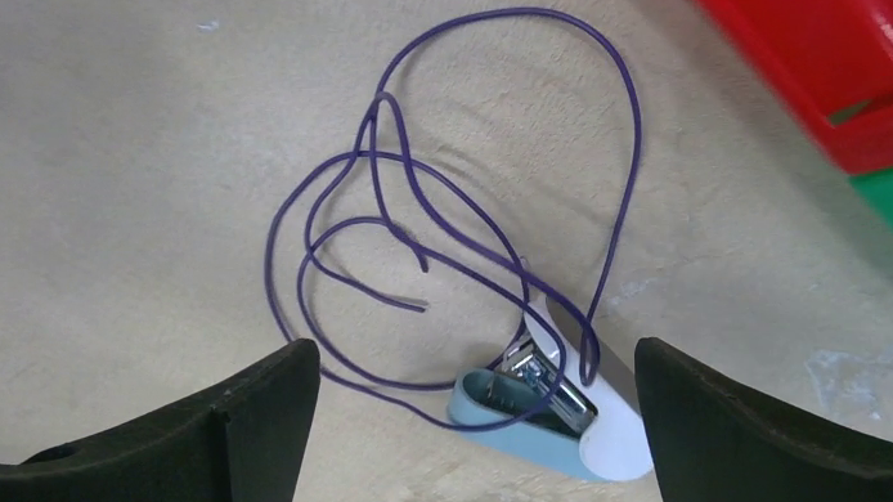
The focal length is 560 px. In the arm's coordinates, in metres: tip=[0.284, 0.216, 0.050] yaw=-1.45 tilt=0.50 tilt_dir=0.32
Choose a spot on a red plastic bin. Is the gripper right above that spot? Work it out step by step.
Red plastic bin: at (878, 63)
Going straight down, the gripper lands at: (490, 286)
Gap right in the image: about 0.082 m
Gap up in the image: about 0.072 m
Image right, in the arm's axes = (cos(yaw), sin(yaw)) = (cos(-1.45), sin(-1.45)) = (0.121, -0.993)
Image up, in the arm's axes = (-sin(yaw), cos(yaw)) = (0.993, 0.121)
Move = gap right * image right + gap up * image up = 0.082 * (0.121, -0.993) + 0.072 * (0.993, 0.121) = (0.081, -0.073) m
Target = tip + move = (0.284, 0.216) + (0.081, -0.073) = (0.365, 0.143) m
Distance to move = sqrt(0.081^2 + (-0.073)^2) = 0.109 m
Lined up (within 0.02 m)? 0.109 >= 0.02, so no
